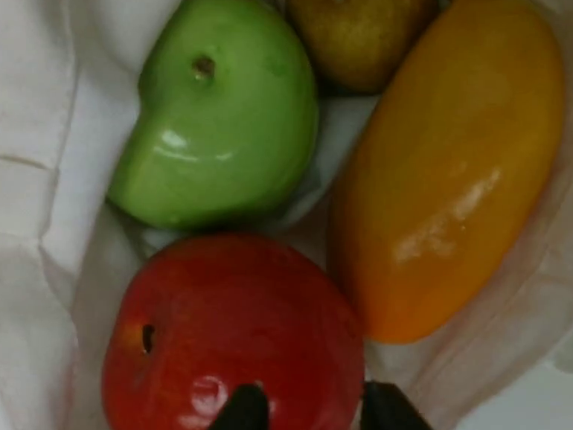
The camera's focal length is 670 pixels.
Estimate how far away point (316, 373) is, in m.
0.177
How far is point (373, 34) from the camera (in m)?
0.213
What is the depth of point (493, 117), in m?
0.192
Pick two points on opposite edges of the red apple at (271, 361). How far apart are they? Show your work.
Real size ≈ 7.3 cm
Opposite edges: (109, 346), (363, 370)
Size in the image = sqrt((363 - 109)^2 + (370 - 346)^2) = 255 px
